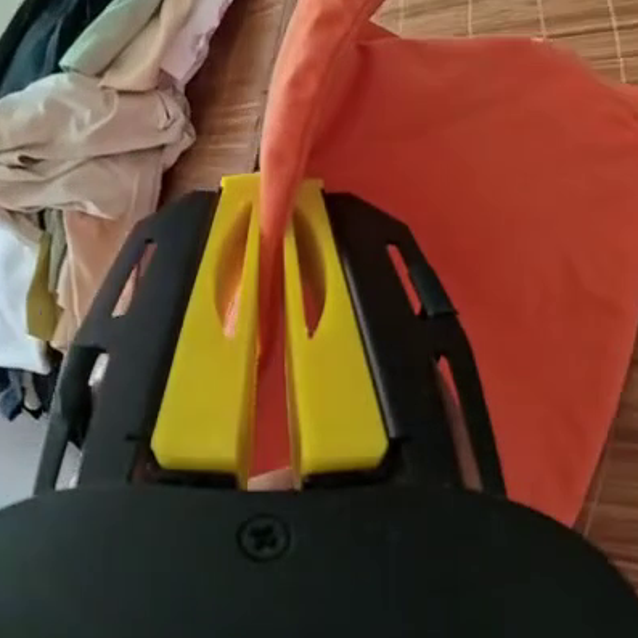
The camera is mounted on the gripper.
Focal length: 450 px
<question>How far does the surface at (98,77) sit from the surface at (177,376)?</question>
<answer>0.515 meters</answer>
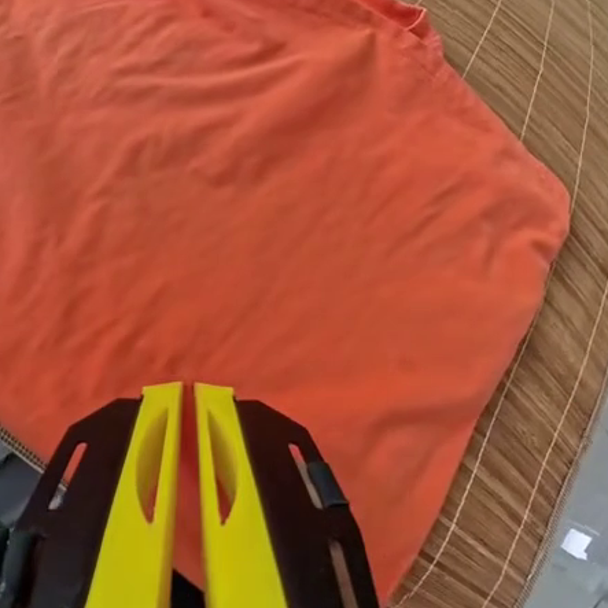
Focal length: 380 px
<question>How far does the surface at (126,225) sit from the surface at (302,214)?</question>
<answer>0.093 meters</answer>
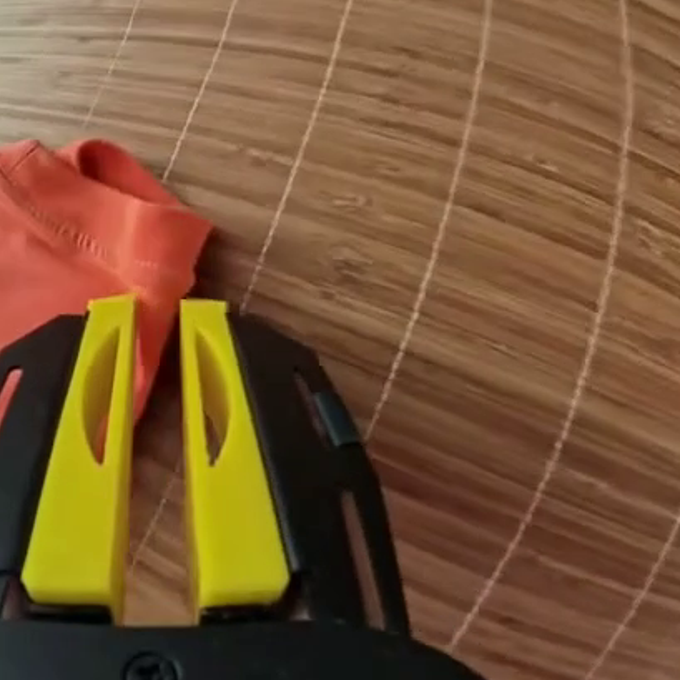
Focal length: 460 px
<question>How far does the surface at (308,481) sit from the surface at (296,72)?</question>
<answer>0.163 meters</answer>
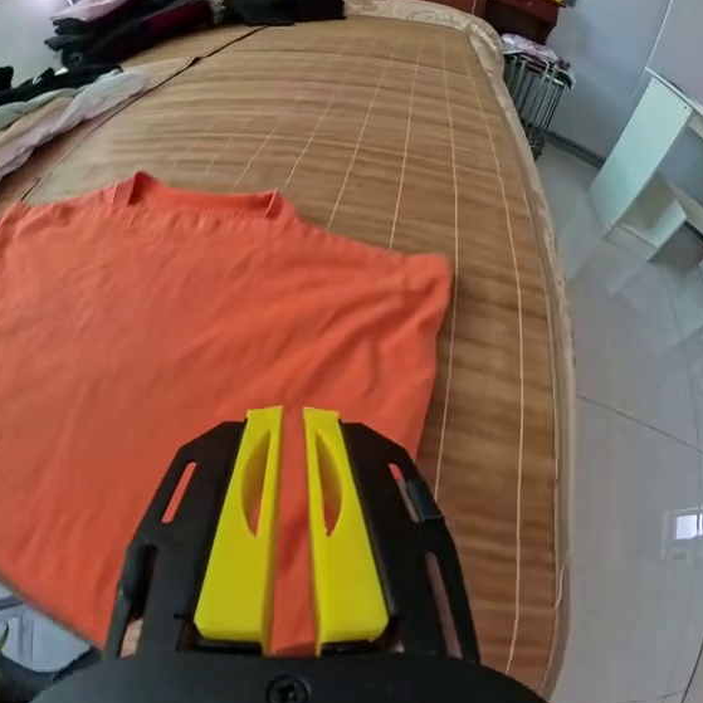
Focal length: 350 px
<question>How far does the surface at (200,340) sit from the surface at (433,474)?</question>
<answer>0.198 meters</answer>
